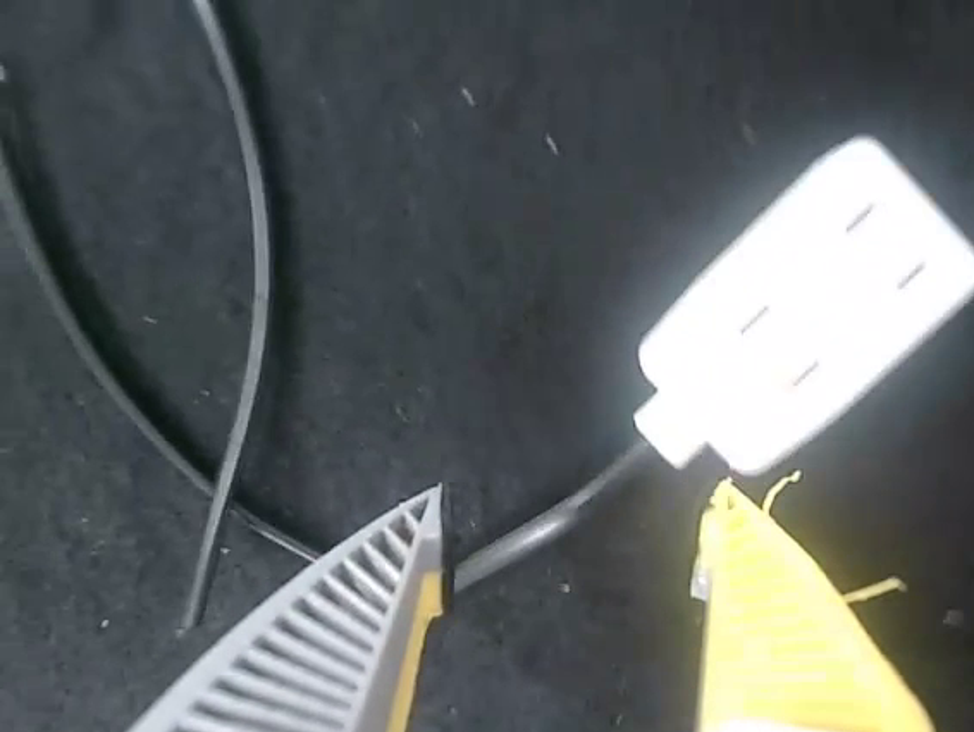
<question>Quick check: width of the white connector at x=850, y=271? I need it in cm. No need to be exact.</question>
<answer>~3cm</answer>
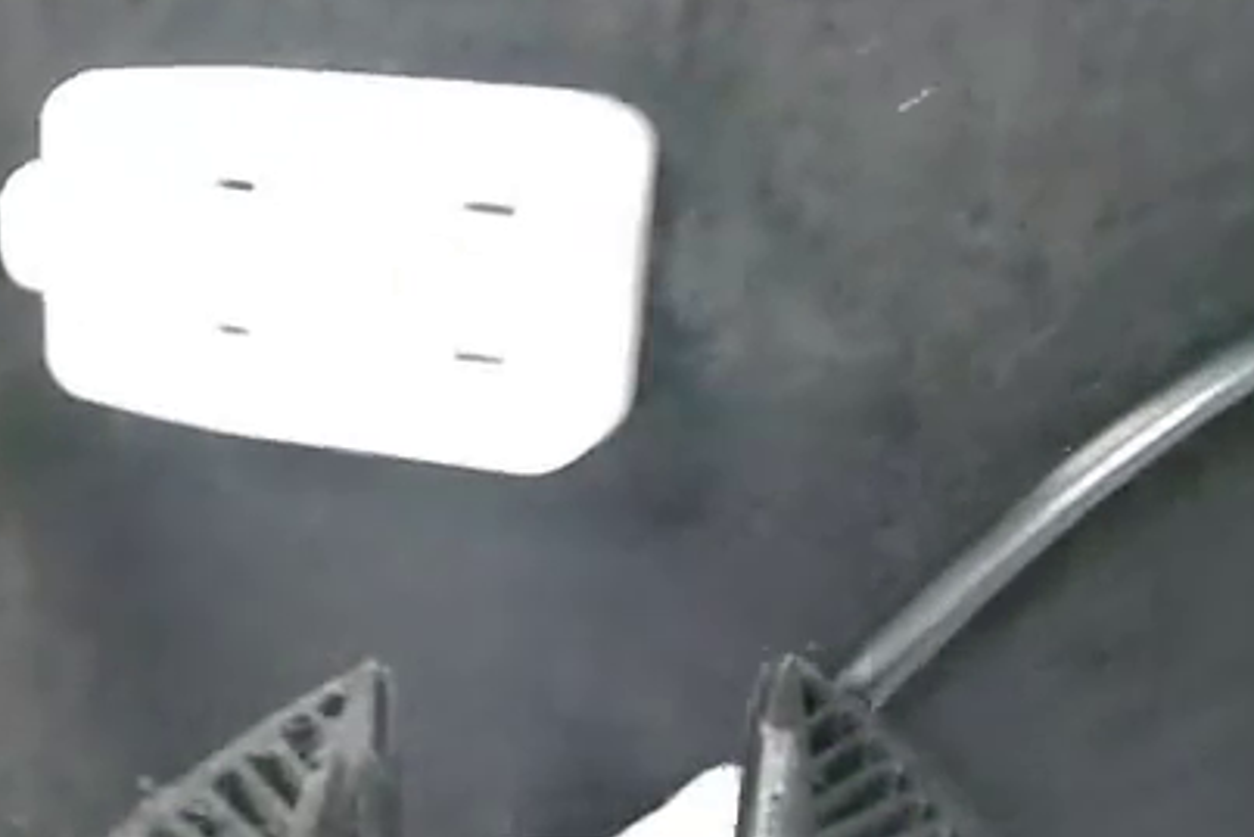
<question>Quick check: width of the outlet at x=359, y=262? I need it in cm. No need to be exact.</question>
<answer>~3cm</answer>
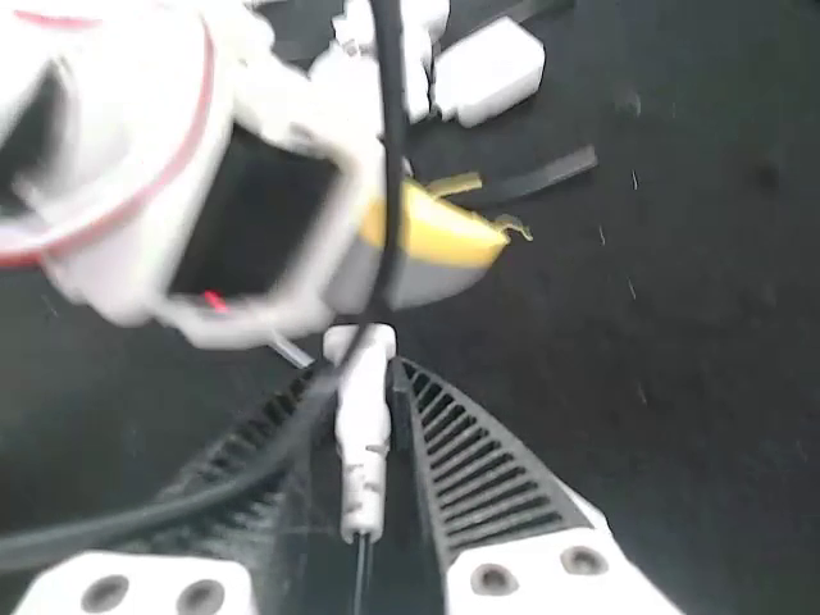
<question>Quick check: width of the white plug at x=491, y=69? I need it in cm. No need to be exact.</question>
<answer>~4cm</answer>
